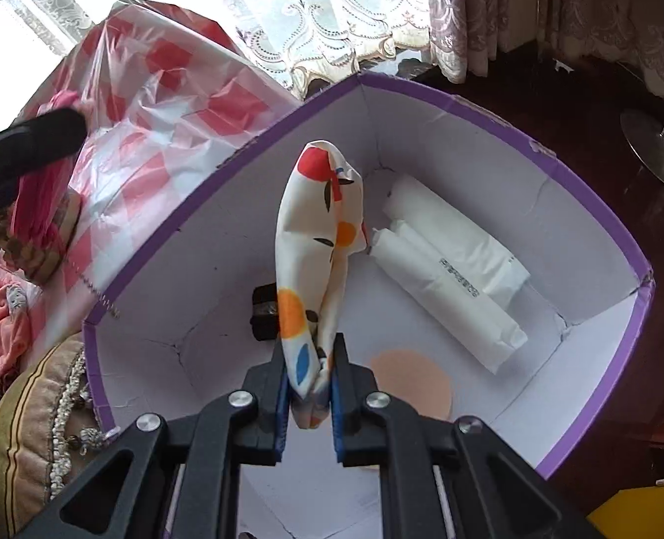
Distance from the patterned cloth near (x=318, y=245) to the purple box near (x=477, y=112), in mm?
135 mm.
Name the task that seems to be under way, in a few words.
Moving a cloth item with a gripper
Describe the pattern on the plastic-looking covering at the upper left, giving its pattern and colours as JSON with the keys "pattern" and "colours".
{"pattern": "checked", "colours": ["red", "white"]}
How far does the patterned cloth near (x=318, y=245) lie from the point of view of this shot, in mm?
118 mm.
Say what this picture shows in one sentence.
A black gripper holds a white cloth item with colourful prints over an open, purple-rimmed box containing white packets, a round beige item and a small black object.
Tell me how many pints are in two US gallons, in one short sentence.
Two US gallons is 16 US pints.
